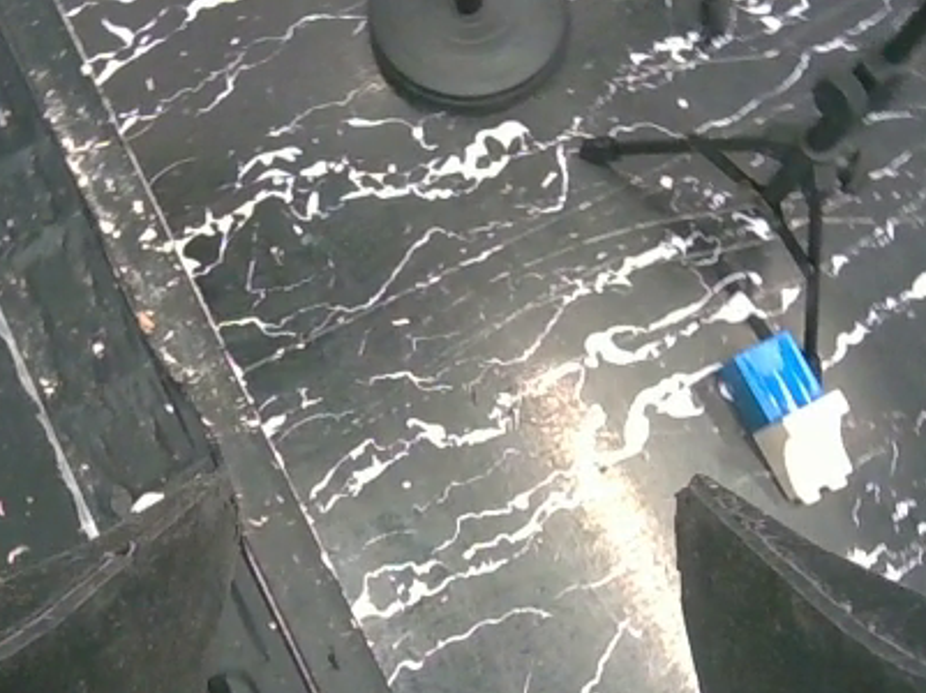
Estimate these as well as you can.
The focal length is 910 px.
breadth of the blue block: 0.043 m
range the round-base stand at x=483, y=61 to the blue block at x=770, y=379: 0.233 m
